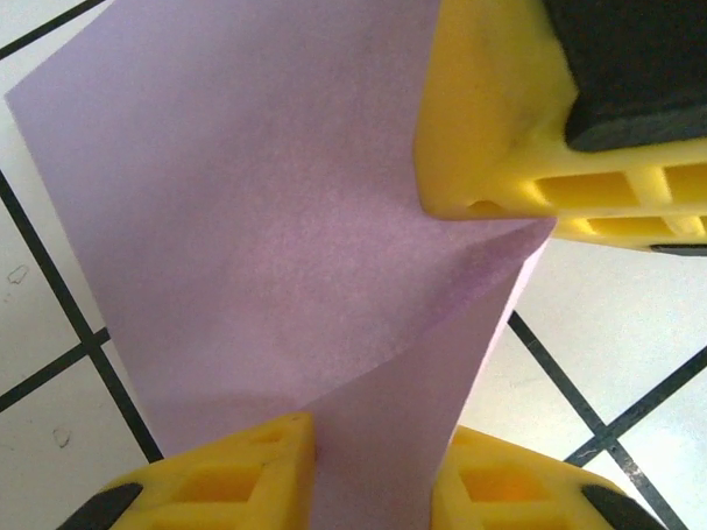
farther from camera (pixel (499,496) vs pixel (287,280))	pixel (287,280)
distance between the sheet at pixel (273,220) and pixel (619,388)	0.102 metres
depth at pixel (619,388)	0.122 metres
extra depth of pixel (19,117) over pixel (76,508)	0.025 metres
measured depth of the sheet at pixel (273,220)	0.118 metres
